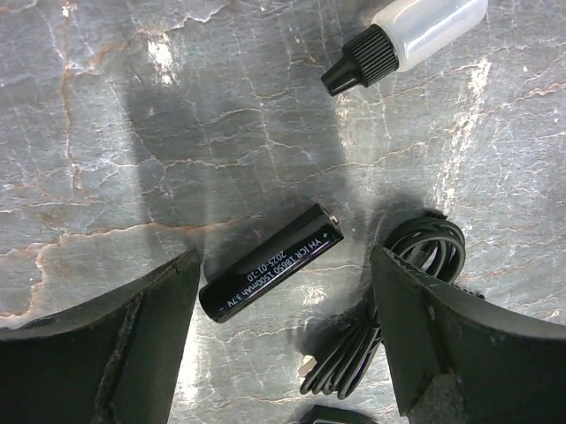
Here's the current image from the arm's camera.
(1) How long would the black cap be if I held it up to a ruler?
Solution: 24 millimetres
(2) How much is the width of the black cap?
1) 14 millimetres
2) 26 millimetres
Solution: 1) 14 millimetres
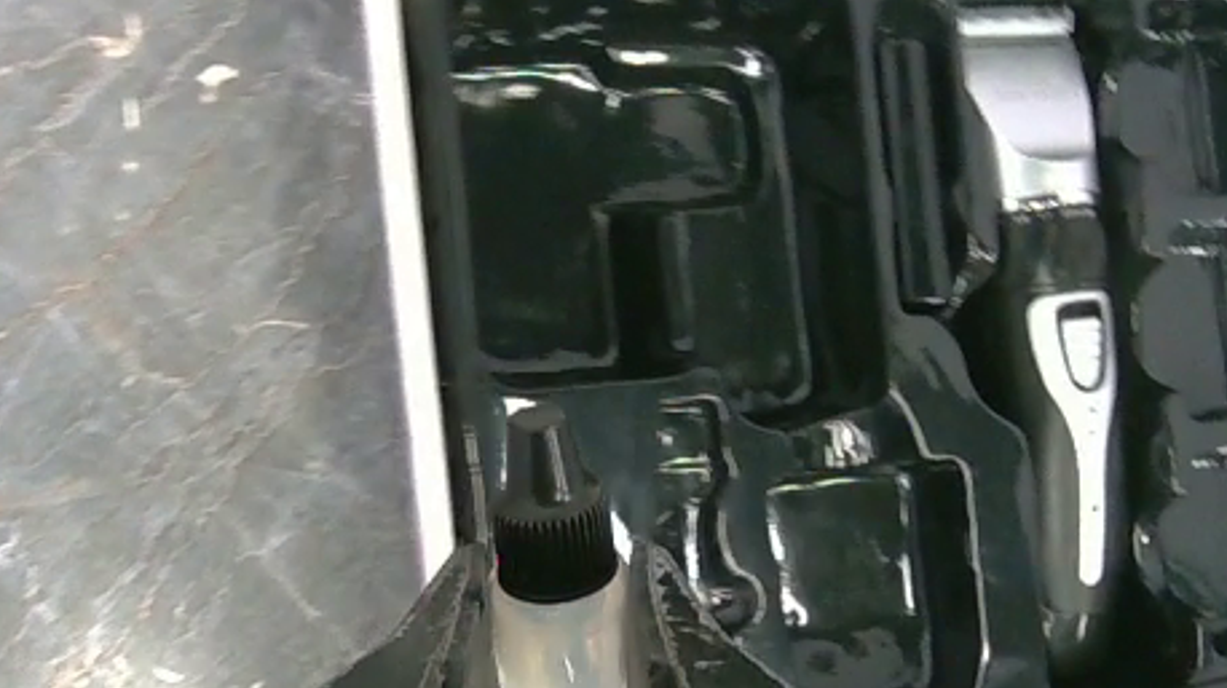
(3) How long would the black ribbed cap at (555, 555) be if I held it up to a ruler?
Solution: 25 millimetres
(4) How much is the width of the black ribbed cap at (555, 555)?
Solution: 14 millimetres
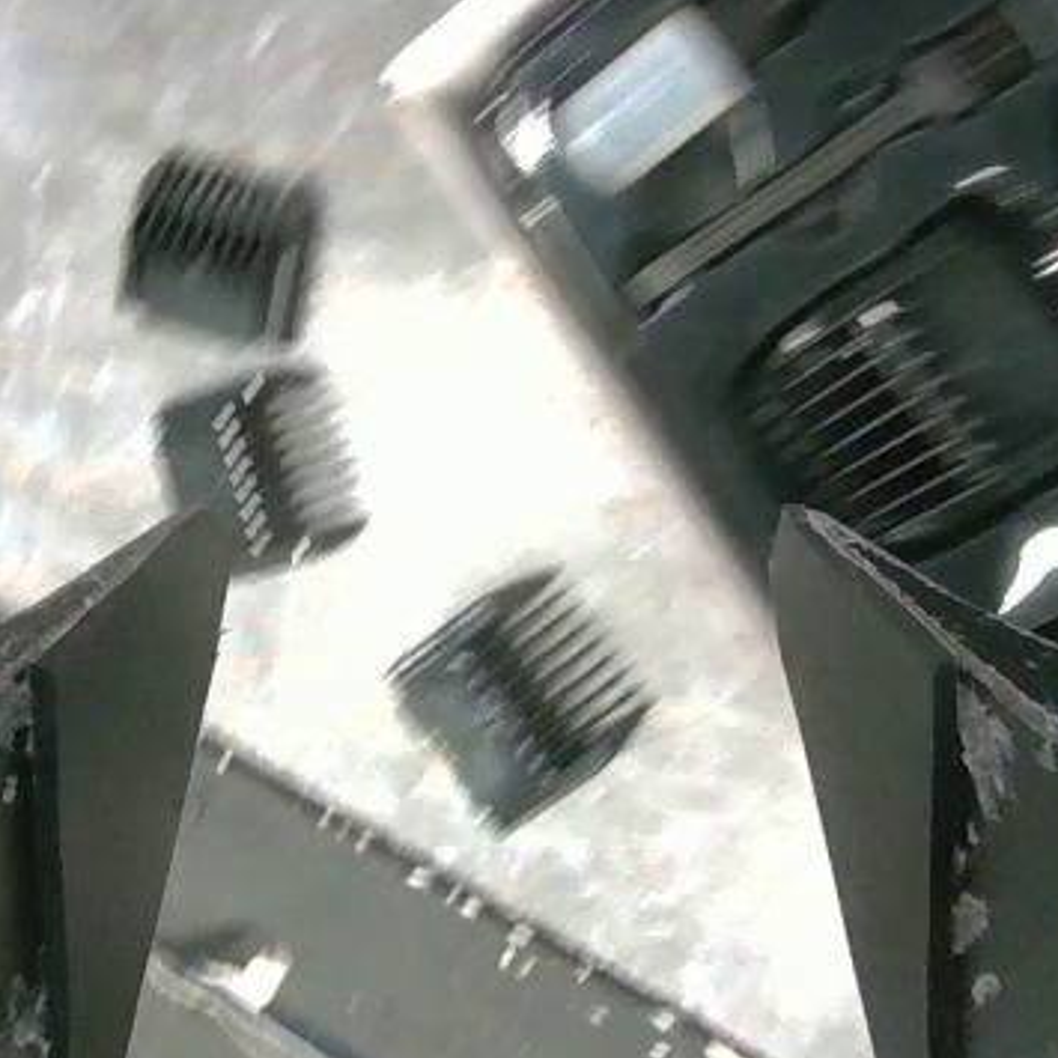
(5) How much is the width of the comb attachment at (514, 689)?
1) 74 millimetres
2) 46 millimetres
Solution: 2) 46 millimetres
